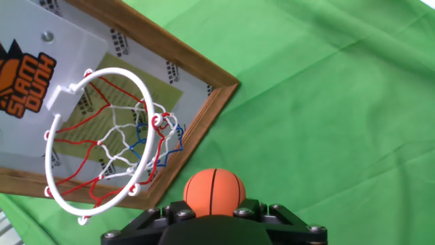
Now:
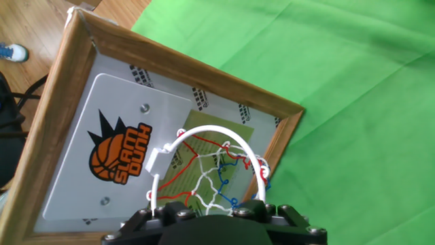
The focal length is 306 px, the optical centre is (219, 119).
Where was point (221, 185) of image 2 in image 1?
[136, 142]
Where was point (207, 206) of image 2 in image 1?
[111, 158]
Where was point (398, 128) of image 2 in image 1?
[323, 111]
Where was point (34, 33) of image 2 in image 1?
out of view
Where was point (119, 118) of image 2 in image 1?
[14, 41]
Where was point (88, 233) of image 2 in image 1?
out of view
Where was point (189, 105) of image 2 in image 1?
[104, 47]
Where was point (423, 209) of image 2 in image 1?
[334, 194]
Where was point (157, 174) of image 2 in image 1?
[58, 114]
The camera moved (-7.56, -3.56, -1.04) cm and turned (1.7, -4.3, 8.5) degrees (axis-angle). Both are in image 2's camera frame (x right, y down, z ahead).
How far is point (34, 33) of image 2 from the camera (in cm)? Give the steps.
Match in image 1: out of view, so can't triangulate
Depth by eye ≈ 183.7 cm
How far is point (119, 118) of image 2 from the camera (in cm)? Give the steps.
Match in image 1: (14, 41)
Lens distortion: small
Corrected for the turn = (14, 41) rotated by (-1.7, 4.3, -8.5) degrees = (39, 82)
Disparity in x = 39 - 119 = -80 px
Pixels from centre = 39 - 219 = -180 px
Depth = (focal length × move right - pixels from centre × move ahead) / disparity = (306 × (-7.56) - (-180) × (-1.04)) / (-80) = (-2313.36 - 187.2) / (-80) = -2500.56 / (-80) = 31.3 cm
